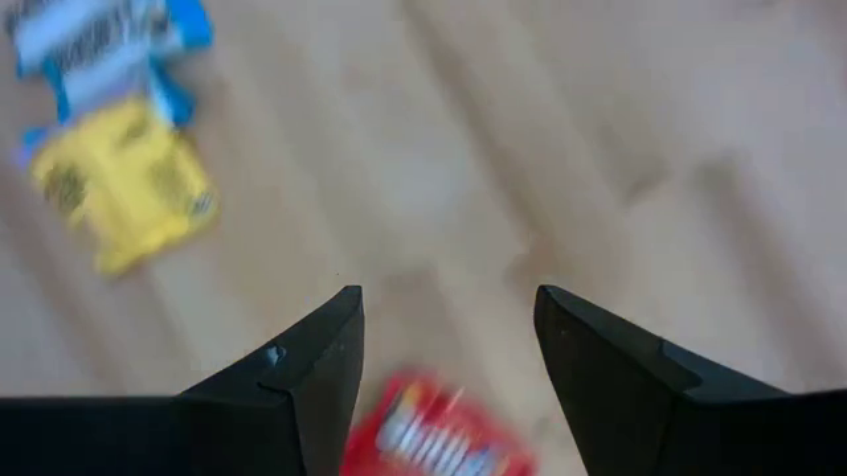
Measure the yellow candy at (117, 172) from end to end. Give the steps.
Physical size ≈ 7.0 cm
Edge pixels: (83, 119), (165, 246)
Size in the image = √((165 - 83)² + (246 - 119)²) = 151 px
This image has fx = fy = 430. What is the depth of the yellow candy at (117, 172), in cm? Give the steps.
Depth = focal length · physical size / size in the image = 430 · 7.0 / 151 = 19.9 cm
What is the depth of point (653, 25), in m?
0.171
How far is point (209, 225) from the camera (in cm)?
21.7
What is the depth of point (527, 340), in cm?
19.4
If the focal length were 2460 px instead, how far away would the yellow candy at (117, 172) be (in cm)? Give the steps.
Depth = focal length · physical size / size in the image = 2460 · 7.0 / 151 = 114.0 cm
